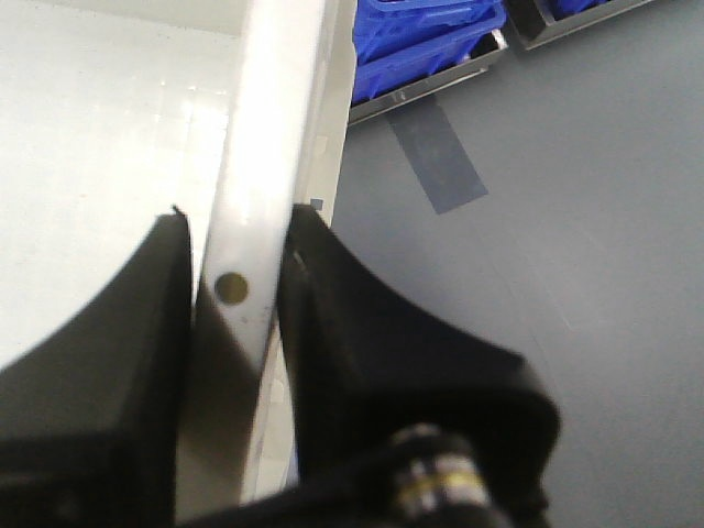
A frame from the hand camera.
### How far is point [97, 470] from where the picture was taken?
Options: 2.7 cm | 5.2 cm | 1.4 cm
5.2 cm

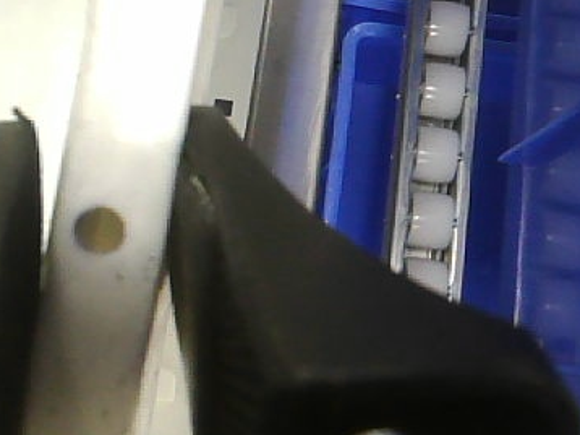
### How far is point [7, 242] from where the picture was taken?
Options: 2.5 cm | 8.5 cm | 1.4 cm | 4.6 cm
8.5 cm

